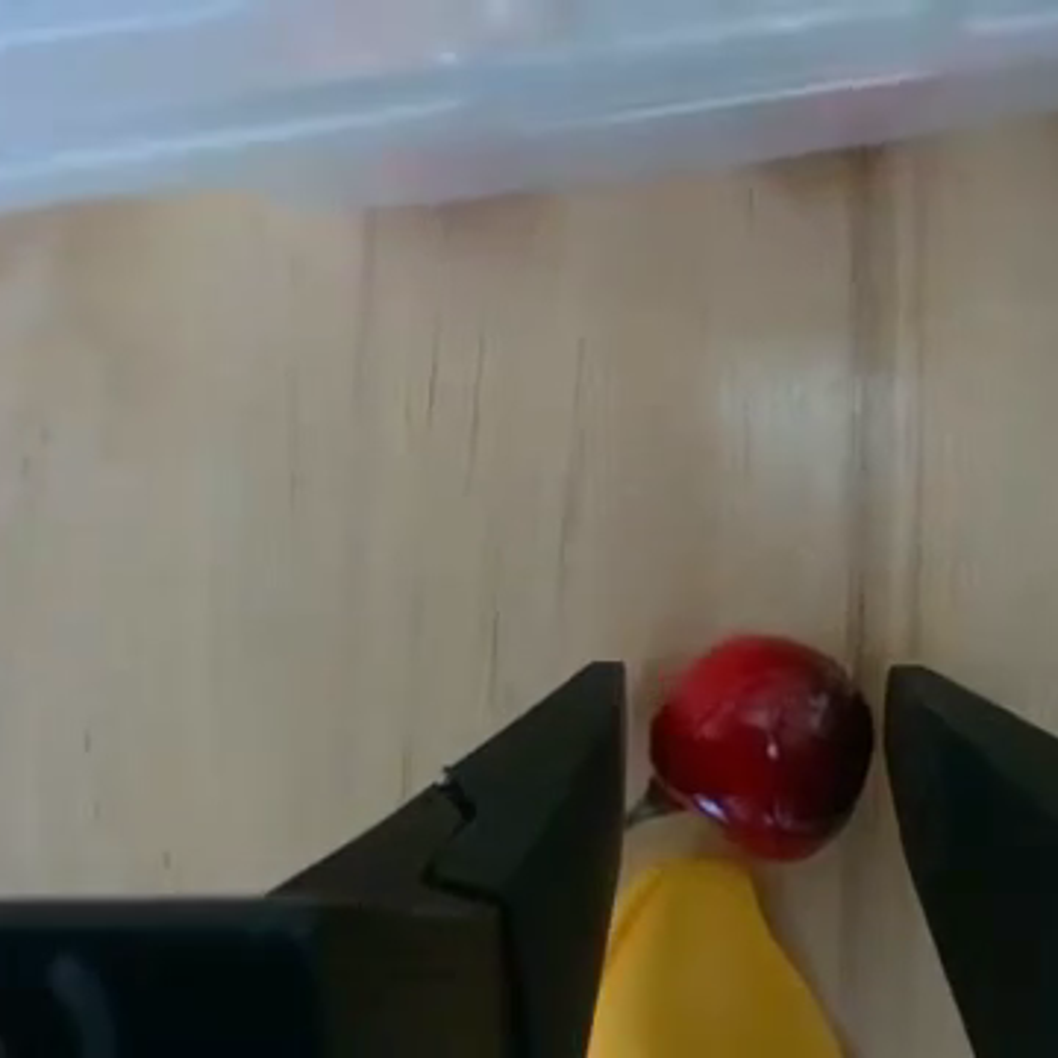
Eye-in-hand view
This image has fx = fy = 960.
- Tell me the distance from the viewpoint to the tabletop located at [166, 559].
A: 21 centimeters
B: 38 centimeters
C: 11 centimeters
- C
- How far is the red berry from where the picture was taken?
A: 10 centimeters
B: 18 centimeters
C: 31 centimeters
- A
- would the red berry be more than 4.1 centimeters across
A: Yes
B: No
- B
